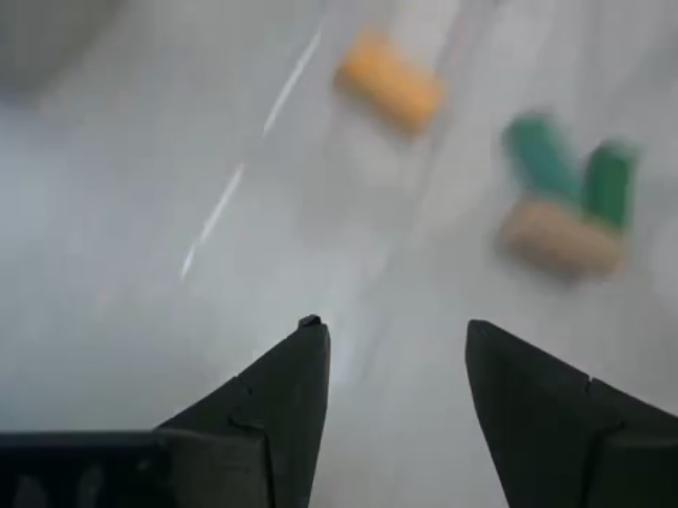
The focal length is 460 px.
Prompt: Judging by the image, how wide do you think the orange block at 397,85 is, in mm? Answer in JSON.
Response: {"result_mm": 32}

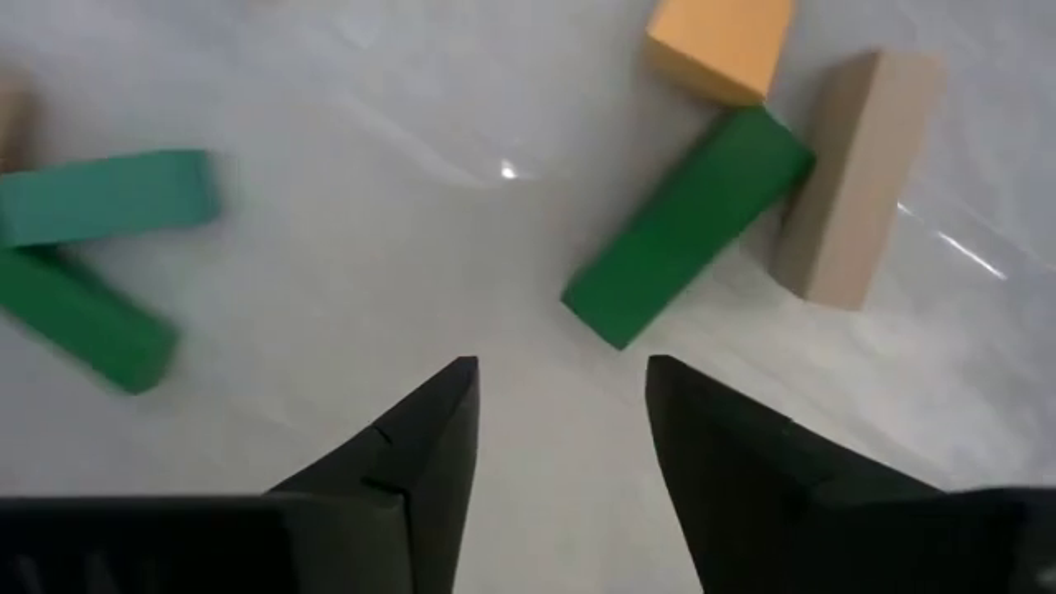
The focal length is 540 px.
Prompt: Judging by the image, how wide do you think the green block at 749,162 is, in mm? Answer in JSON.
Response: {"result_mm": 24}

